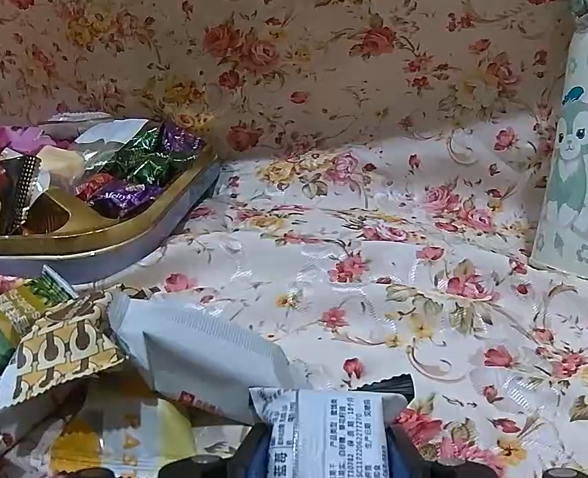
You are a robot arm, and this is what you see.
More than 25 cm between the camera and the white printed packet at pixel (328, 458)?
No.
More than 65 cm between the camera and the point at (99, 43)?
No.
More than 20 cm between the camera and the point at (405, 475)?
No.
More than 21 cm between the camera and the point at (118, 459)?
No.
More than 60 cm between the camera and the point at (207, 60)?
No.
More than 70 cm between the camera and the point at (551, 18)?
No.
